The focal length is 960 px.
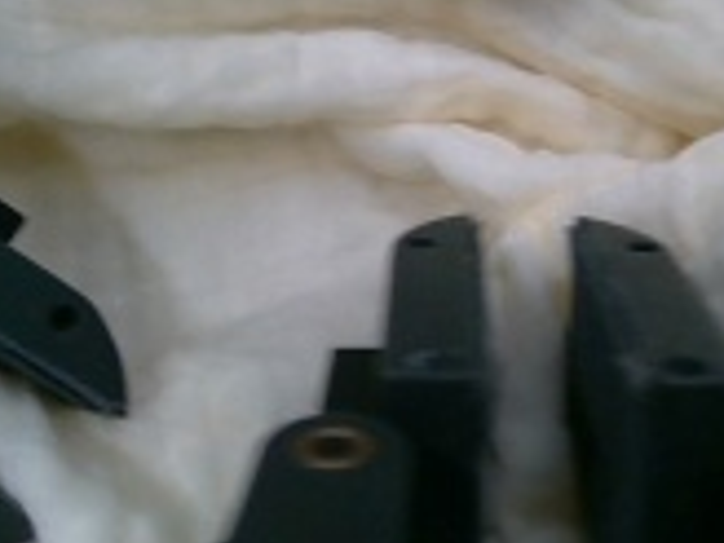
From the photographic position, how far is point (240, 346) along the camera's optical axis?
4.01 inches

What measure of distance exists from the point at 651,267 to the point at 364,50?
0.04m

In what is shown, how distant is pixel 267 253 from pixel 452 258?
3.0 cm

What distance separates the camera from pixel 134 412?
0.10 metres

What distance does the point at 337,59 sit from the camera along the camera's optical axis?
0.10 meters

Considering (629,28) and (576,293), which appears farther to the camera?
(629,28)

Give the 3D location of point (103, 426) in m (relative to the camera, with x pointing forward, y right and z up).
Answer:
(0.093, -0.024, -0.014)

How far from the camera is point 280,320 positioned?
0.10 m

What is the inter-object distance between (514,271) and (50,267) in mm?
60

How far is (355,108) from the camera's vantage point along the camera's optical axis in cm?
10.3

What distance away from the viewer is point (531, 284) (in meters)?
0.09

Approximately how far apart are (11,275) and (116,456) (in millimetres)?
22

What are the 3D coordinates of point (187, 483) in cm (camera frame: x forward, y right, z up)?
(9.2, -1.6, -2.0)

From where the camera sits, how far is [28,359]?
3.51 inches

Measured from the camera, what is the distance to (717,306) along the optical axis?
84 mm

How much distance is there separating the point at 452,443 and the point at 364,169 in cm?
5.0

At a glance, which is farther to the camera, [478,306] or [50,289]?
[50,289]

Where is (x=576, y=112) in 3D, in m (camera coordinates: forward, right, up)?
(0.104, 0.024, 0.018)

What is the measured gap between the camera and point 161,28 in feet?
0.35

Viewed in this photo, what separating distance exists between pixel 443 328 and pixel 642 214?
0.100 feet
